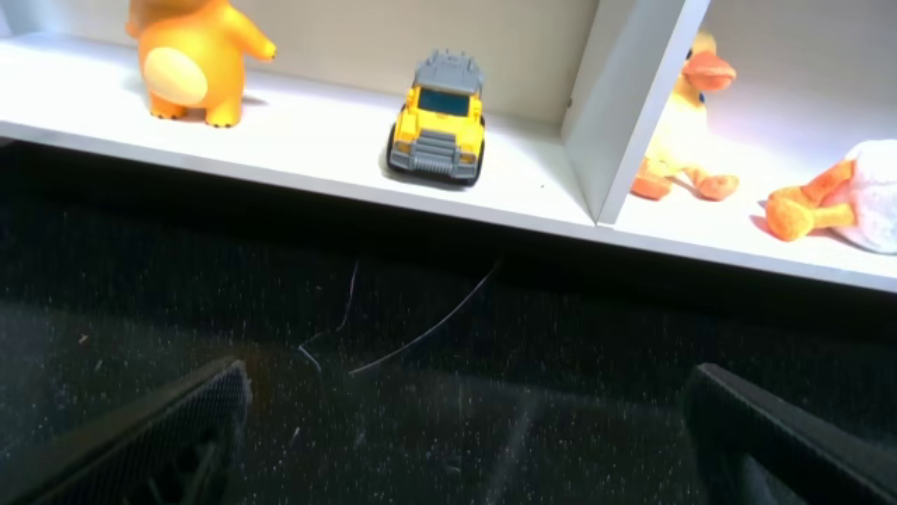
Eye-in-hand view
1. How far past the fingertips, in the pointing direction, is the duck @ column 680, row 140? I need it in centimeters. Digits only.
28.2
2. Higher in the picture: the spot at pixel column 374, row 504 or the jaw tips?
the jaw tips
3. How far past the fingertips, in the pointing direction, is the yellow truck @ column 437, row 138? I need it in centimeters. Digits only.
21.4
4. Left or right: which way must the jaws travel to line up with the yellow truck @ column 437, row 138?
left
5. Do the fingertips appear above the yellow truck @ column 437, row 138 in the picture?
no
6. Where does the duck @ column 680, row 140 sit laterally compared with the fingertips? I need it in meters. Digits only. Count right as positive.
0.163
